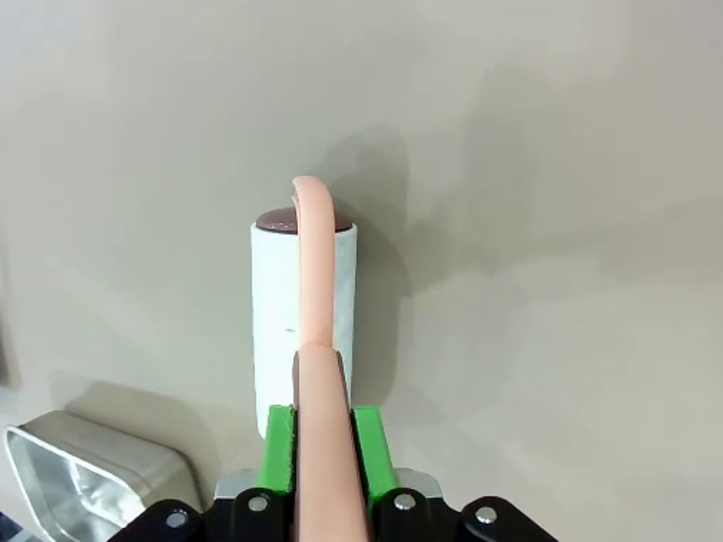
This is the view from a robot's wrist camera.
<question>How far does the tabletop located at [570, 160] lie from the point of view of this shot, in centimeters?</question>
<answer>19.5</answer>
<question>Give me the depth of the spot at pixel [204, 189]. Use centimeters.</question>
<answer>26.6</answer>
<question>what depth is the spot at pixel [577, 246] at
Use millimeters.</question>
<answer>202</answer>
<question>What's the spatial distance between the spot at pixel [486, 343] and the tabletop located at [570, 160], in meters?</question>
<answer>0.088</answer>
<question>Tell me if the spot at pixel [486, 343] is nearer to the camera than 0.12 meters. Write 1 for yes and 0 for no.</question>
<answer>0</answer>
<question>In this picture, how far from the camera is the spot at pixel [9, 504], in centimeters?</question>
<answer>52.6</answer>
